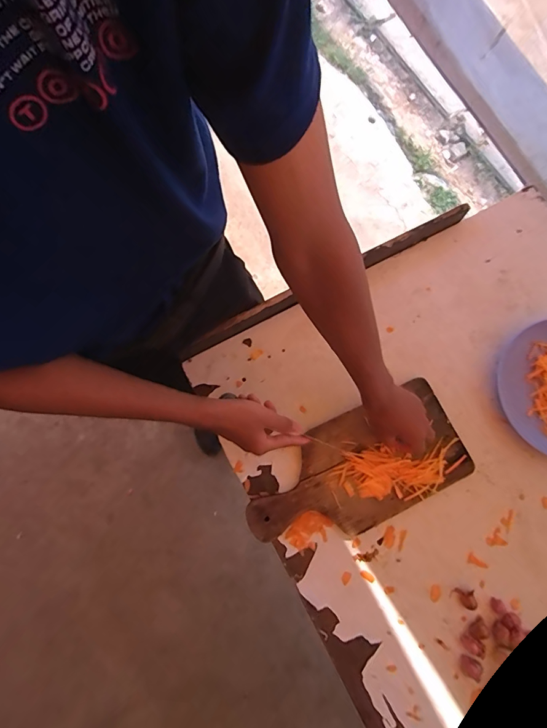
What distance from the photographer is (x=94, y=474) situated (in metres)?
1.358

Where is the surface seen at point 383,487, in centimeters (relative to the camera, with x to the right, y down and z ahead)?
(16.6, 18.6, 58.0)

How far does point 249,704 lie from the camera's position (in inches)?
49.88

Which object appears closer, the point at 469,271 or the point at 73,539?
the point at 469,271

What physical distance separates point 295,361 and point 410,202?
4.164 feet

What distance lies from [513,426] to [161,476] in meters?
1.097

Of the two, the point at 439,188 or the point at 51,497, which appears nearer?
the point at 51,497

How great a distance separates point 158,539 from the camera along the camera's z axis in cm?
128.1

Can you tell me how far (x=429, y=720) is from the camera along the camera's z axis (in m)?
0.532

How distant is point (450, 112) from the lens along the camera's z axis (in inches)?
72.56

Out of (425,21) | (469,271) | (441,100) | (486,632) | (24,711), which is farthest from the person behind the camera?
(441,100)

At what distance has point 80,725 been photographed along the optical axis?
47.78 inches

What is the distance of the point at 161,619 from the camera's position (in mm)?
1236

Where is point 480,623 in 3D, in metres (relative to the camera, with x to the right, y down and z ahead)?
(0.298, 0.373, 0.555)

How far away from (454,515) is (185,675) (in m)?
1.170

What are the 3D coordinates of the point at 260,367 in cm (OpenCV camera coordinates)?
(-2.2, 0.6, 64.1)

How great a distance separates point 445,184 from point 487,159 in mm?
296

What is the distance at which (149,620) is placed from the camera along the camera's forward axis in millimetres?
1231

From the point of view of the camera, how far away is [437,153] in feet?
5.962

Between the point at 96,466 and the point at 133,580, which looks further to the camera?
the point at 96,466

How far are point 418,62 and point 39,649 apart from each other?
2.888 meters

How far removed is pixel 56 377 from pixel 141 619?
1188mm

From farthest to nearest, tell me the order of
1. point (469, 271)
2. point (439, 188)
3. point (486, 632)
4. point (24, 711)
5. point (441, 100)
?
point (441, 100), point (439, 188), point (24, 711), point (469, 271), point (486, 632)
